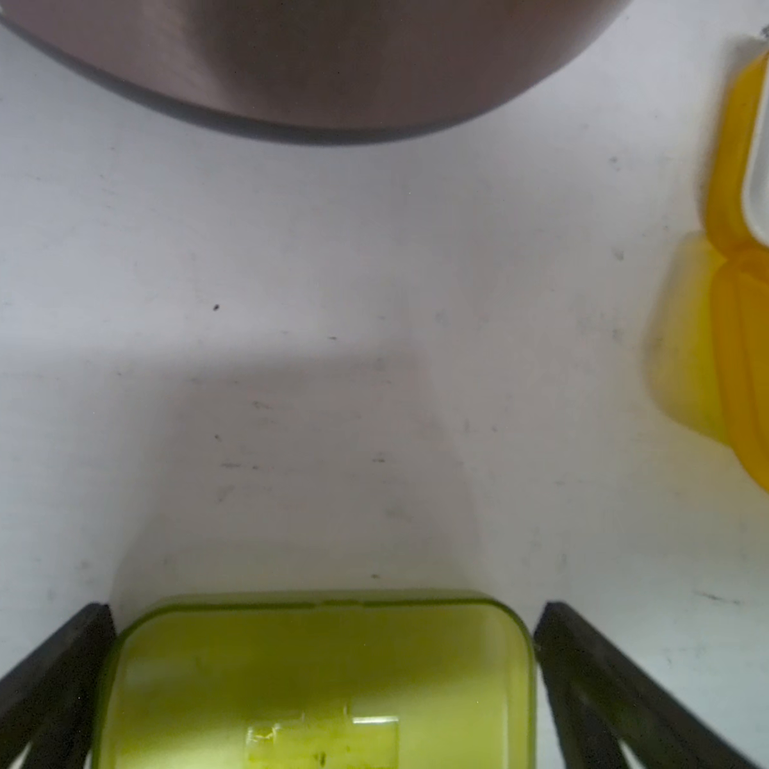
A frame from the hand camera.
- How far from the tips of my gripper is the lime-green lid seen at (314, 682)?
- 0.6 inches
